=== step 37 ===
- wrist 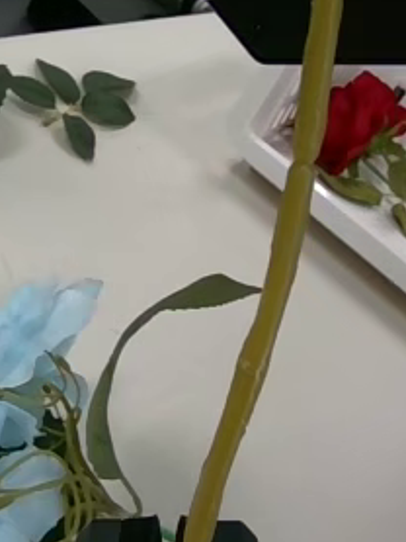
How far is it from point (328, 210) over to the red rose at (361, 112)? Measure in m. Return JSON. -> {"value_m": 0.126}
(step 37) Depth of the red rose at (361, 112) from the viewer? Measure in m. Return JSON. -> {"value_m": 0.704}
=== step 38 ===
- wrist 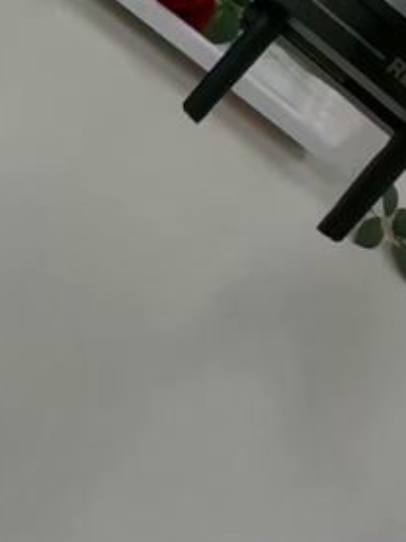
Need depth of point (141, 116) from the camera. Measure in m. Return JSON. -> {"value_m": 0.663}
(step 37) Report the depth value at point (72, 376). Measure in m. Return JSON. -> {"value_m": 0.344}
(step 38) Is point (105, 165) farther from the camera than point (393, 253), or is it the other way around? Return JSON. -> {"value": "point (393, 253)"}
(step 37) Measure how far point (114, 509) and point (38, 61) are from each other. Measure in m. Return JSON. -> {"value_m": 0.412}
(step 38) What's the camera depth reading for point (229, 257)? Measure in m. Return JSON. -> {"value_m": 0.625}
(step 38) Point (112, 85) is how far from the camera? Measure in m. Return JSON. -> {"value_m": 0.665}
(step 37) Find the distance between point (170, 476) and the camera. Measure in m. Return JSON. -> {"value_m": 0.404}
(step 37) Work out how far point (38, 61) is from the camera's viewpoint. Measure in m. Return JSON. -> {"value_m": 0.616}
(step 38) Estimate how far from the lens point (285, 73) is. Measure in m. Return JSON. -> {"value_m": 0.843}
